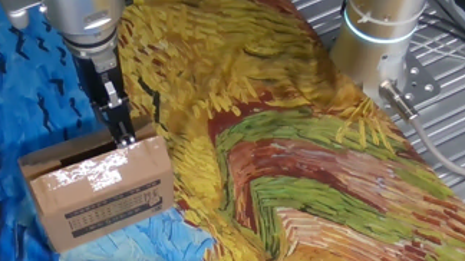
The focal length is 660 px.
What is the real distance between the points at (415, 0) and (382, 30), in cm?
7.3
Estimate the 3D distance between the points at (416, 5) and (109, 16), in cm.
52.7
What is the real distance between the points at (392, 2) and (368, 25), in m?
0.07
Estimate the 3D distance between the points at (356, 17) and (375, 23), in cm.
3.6
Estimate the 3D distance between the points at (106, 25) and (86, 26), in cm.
2.4
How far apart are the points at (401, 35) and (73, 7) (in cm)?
59.1
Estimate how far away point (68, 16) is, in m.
0.73
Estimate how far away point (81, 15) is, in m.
0.73
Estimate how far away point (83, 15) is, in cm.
73.2
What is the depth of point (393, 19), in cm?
105.0
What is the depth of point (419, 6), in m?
1.04
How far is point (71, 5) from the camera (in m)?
0.72
